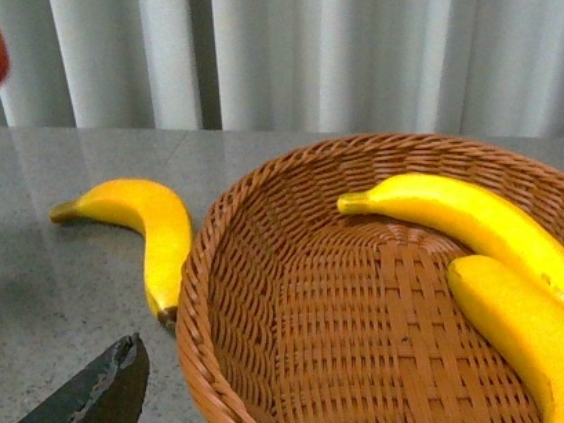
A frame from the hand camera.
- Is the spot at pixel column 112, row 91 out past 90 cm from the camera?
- No.
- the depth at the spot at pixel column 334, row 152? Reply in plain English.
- From where the picture was taken, the spot at pixel column 334, row 152 is about 42 cm away.
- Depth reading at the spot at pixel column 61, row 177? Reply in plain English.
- Relative to the camera, the spot at pixel column 61, row 177 sits at a depth of 54 cm.
